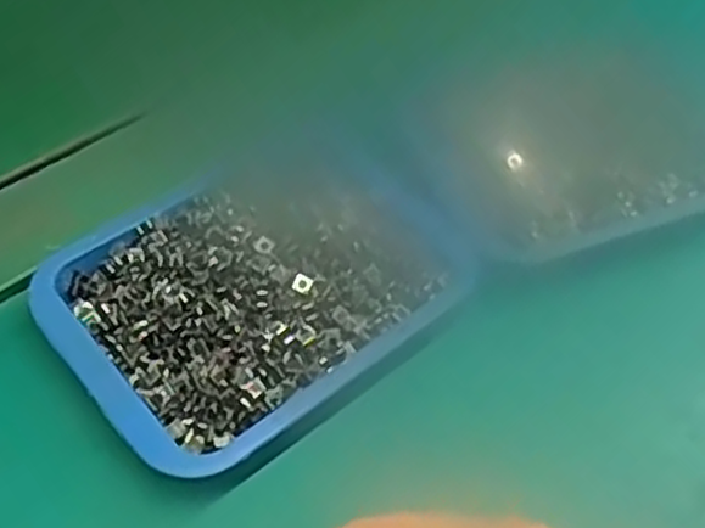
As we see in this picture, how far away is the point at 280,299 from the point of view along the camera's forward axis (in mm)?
335

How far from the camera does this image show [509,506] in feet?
1.203

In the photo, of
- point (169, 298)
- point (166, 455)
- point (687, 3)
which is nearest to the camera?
point (166, 455)

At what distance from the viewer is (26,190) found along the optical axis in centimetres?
38.9

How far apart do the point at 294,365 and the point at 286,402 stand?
0.046 feet

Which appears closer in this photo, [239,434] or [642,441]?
[239,434]

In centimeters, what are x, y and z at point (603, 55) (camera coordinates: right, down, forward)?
(31.4, -26.2, 111.2)

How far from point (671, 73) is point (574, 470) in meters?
0.824

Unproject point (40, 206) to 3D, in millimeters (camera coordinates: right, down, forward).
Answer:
(-138, -26, 387)

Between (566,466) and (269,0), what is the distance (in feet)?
2.891

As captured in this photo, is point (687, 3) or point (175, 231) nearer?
point (175, 231)

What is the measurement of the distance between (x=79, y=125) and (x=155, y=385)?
0.189 meters

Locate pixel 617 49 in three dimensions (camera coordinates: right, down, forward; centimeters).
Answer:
(32.7, -26.5, 109.4)

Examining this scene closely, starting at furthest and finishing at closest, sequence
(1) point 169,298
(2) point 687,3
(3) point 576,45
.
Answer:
(3) point 576,45, (2) point 687,3, (1) point 169,298

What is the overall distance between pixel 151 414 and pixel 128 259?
71 mm

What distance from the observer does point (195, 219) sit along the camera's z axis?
36.1cm

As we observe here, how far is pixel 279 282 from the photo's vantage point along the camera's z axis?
338mm

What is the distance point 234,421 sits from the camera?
0.319 metres

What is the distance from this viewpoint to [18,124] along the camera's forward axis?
439 millimetres

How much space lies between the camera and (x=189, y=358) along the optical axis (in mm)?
323

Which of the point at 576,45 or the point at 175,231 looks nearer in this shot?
the point at 175,231

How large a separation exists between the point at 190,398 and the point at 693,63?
895 millimetres

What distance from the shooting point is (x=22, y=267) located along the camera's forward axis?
372mm
